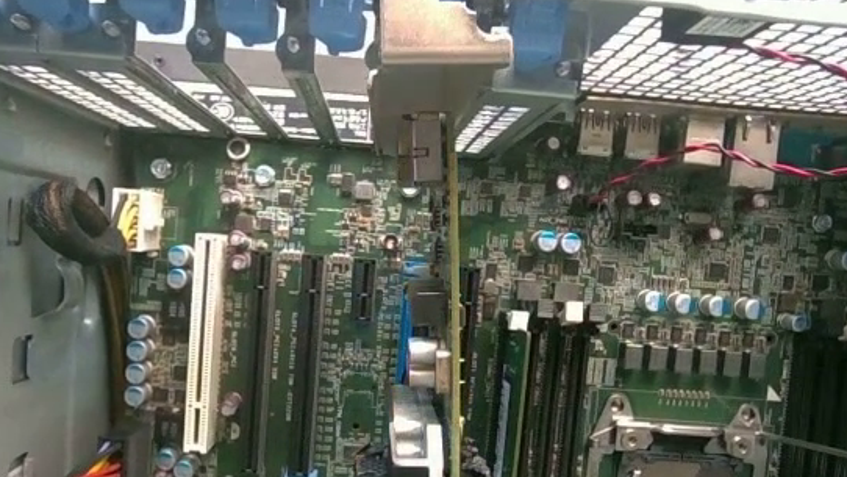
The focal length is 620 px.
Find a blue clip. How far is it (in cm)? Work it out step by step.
Position in the image: (249, 5)
Edge pixels: (216, 8), (275, 8)
Span in pixels = 275 - 216 = 59 px
Actual span ≈ 1.2 cm
Distance = focal length · actual span / span in pixels = 620 · 1.2 / 59 = 12.6 cm
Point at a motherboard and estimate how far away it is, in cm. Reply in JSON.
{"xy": [311, 324], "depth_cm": 24.9}
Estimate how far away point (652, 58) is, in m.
0.17
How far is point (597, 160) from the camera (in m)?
0.24
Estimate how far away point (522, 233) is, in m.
0.25
